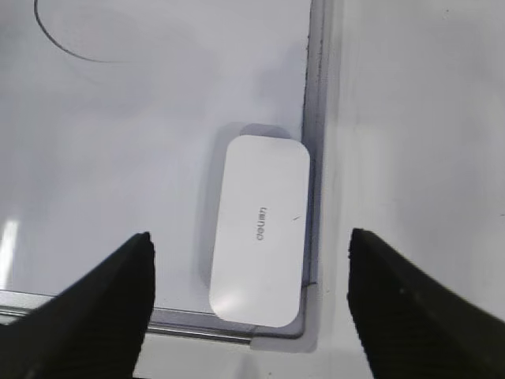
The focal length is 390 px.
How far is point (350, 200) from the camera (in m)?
0.31
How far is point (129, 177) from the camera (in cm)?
30.8
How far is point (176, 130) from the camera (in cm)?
31.4
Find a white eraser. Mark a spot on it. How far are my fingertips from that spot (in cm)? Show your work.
Where the fingertips would meet: at (250, 256), depth ≈ 12.1 cm
White eraser: at (262, 219), depth ≈ 26.6 cm
Ahead = object depth - fingertip depth = 26.6 - 12.1 = 14.5 cm
Right of the fingertips ≈ 0.7 cm
Down from the fingertips ≈ 0.5 cm
Distance = √(ahead² + right² + down²) = √(14.5² + 0.7² + 0.5²) = 14.5 cm
